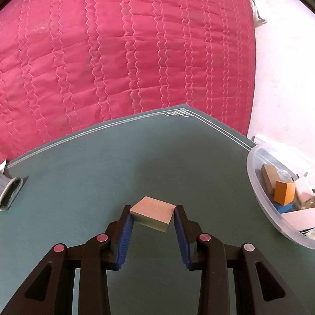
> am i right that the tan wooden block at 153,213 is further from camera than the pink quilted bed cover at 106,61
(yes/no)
no
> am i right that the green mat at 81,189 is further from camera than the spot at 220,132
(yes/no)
no
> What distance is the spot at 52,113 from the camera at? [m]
0.323 m
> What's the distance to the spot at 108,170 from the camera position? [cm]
24.1 cm
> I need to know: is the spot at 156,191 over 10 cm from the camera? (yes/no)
yes
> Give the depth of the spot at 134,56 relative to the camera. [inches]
13.8 in
